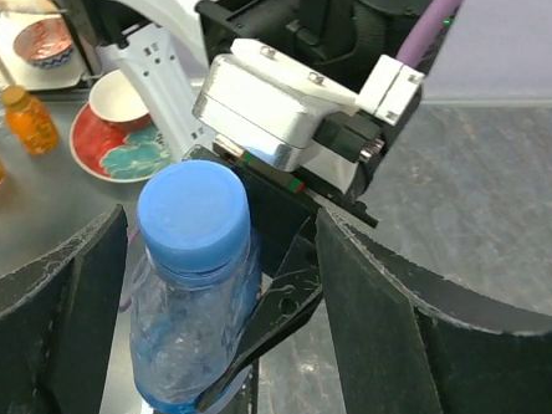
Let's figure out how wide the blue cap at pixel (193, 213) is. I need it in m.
0.030 metres
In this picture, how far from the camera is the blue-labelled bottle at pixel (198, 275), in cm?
13.5 centimetres
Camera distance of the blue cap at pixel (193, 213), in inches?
5.2 inches
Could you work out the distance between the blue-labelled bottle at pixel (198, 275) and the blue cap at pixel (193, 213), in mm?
18 millimetres
